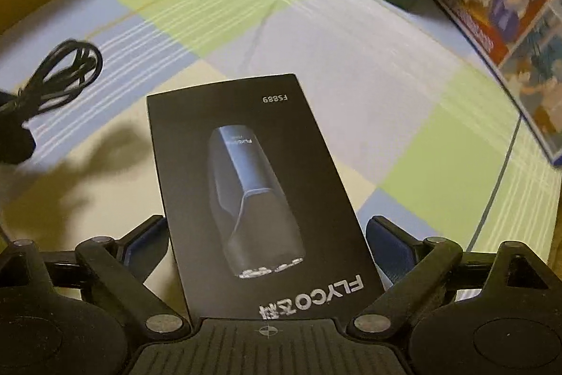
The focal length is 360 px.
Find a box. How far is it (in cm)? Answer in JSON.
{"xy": [267, 239], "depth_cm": 11.3}
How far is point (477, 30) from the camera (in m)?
0.28
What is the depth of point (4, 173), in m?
0.17
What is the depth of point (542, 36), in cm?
21.9
